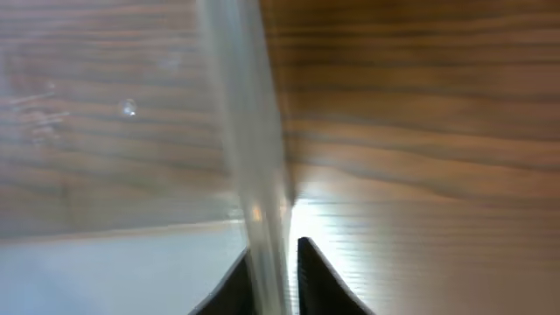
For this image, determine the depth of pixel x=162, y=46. About 6 in.
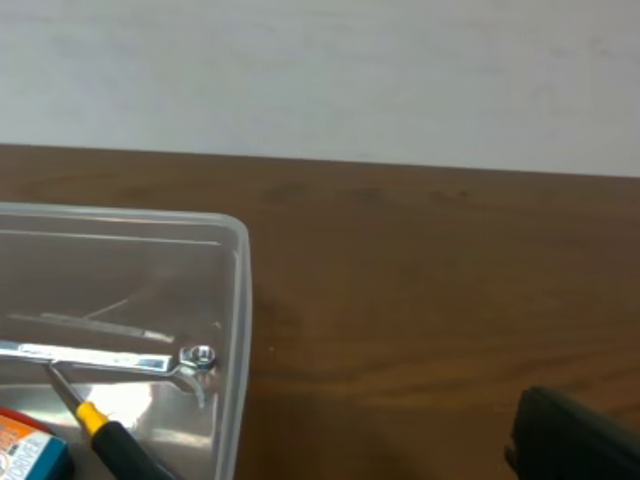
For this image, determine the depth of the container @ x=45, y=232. About 11 in.
